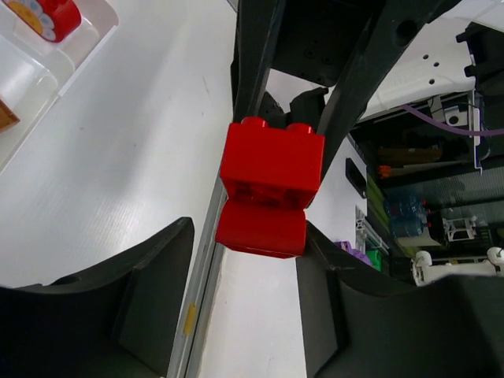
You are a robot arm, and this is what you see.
Need the red lego @ x=272, y=165's length. In centimetres, please.

4.6 centimeters

To pick up the red lego @ x=272, y=165, how wide is it across? In centimetres, please.

3.0 centimeters

Estimate how far from the lens the red lego @ x=272, y=165 is. In centimetres, please.

10.0 centimeters

